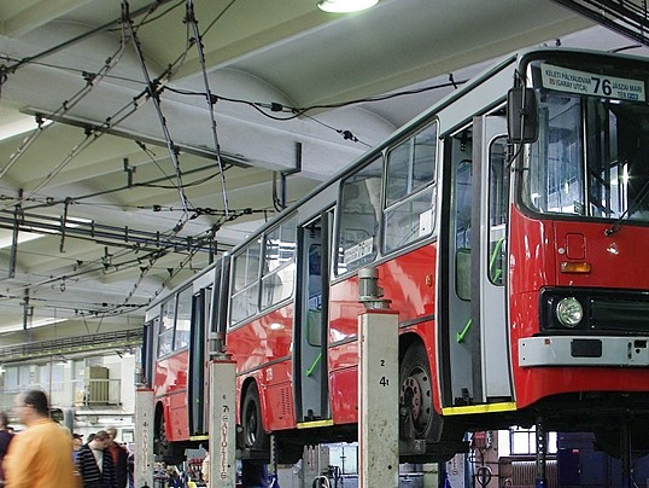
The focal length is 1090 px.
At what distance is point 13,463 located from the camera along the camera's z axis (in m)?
7.17

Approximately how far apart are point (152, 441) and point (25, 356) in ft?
81.1

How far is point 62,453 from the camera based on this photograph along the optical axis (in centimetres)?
722

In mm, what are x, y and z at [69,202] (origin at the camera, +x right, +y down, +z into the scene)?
(-4544, -731, 19748)

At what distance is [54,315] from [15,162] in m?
16.9

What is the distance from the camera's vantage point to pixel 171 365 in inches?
747

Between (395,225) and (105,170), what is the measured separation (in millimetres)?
10849

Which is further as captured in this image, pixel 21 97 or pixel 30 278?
pixel 30 278

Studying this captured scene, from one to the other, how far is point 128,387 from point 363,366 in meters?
31.7

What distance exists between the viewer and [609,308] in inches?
289

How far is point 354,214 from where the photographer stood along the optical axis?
10.9 metres

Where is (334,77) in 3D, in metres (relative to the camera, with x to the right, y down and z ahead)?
(0.16, -2.51, 16.63)

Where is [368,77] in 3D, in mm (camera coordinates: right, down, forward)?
(656, -2436, 16126)

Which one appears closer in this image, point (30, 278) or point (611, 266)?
point (611, 266)

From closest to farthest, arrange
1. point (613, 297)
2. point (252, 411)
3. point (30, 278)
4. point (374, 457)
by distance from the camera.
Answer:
point (613, 297) < point (374, 457) < point (252, 411) < point (30, 278)

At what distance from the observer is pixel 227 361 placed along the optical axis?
12083 mm

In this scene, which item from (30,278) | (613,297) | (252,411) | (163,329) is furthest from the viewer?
(30,278)

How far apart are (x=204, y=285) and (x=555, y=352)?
10598mm

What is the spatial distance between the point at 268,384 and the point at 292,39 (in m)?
4.42

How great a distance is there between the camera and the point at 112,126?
15.8 meters

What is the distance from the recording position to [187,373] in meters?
17.8

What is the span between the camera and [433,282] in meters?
8.76

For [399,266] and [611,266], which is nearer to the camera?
[611,266]
